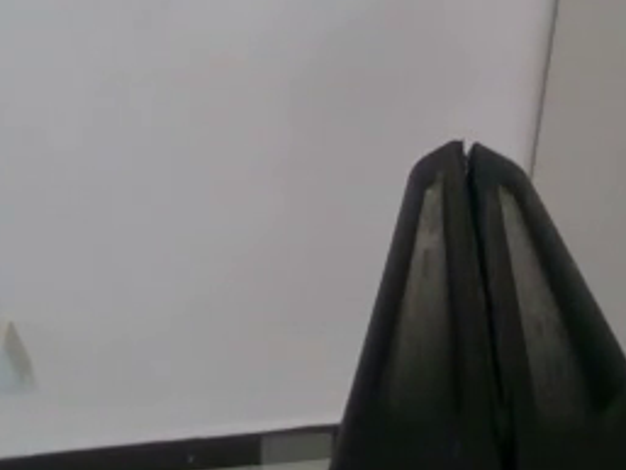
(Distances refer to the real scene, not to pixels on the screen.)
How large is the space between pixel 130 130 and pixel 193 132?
2.14 inches

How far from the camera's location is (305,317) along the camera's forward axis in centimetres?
90.1

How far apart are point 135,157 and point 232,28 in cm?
16.0

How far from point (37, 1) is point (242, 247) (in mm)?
304

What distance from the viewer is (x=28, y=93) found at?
69.2 centimetres

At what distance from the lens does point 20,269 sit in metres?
0.827

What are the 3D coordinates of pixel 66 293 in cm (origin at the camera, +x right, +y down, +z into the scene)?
(-25.1, 5.9, 85.6)

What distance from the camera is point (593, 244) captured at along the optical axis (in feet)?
1.992

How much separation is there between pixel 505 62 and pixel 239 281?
0.361 meters

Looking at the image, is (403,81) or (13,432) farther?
(13,432)

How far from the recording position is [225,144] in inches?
28.93

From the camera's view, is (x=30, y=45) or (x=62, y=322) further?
(x=62, y=322)

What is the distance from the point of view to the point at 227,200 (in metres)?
0.780

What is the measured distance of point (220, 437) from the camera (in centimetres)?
104.2

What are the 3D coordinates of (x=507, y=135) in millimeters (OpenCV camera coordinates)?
(185, -95, 735)

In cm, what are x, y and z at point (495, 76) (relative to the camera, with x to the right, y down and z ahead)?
(16.4, -14.2, 69.5)

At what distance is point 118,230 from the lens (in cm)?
79.8

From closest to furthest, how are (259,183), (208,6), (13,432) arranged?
1. (208,6)
2. (259,183)
3. (13,432)

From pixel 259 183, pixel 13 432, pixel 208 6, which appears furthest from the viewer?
pixel 13 432

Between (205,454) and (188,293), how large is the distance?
29.5cm

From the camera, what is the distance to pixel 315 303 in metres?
0.886

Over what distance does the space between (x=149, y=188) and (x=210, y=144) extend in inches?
3.03

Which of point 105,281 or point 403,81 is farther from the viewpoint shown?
point 105,281
